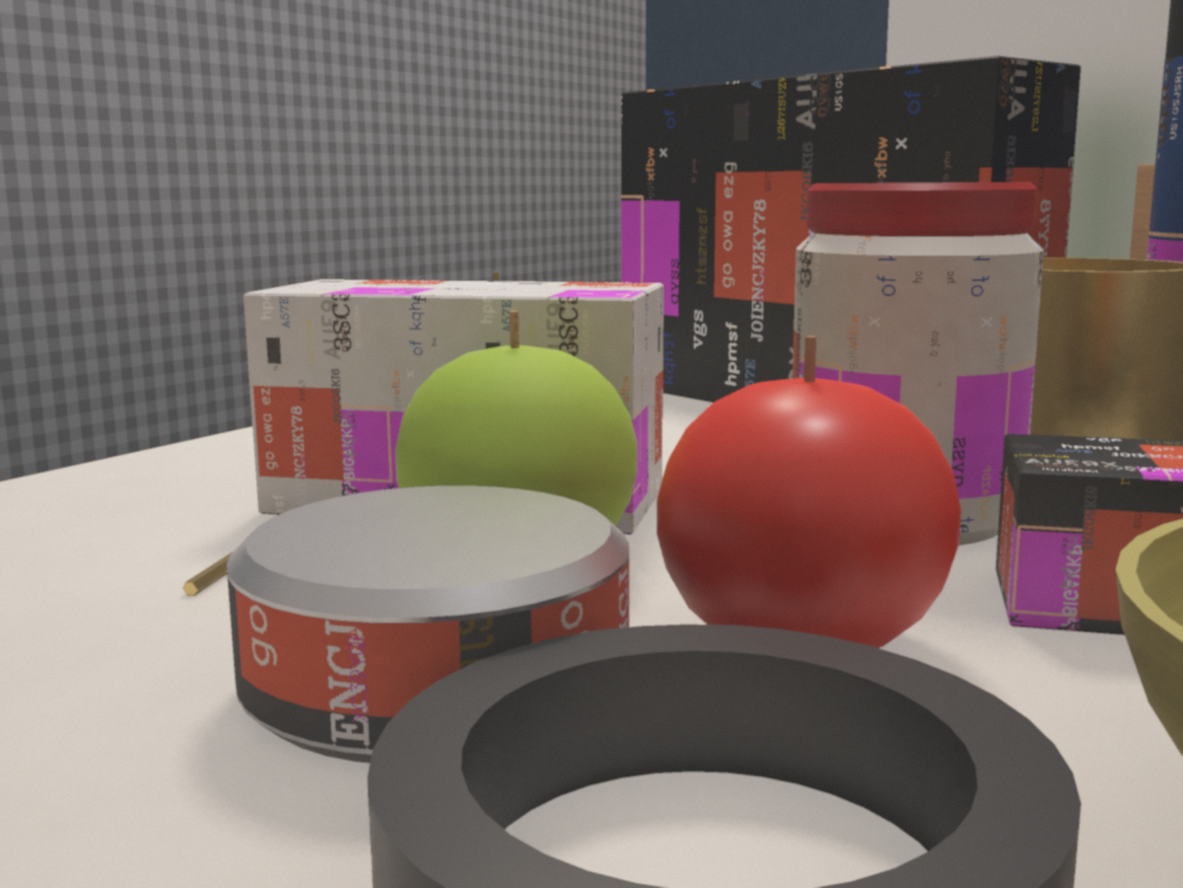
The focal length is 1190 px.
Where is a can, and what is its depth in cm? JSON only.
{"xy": [407, 600], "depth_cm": 21.6}
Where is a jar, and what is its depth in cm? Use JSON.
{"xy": [930, 314], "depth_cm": 33.7}
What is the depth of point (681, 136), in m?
0.587
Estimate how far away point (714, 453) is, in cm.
25.5
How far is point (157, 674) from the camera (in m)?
0.268
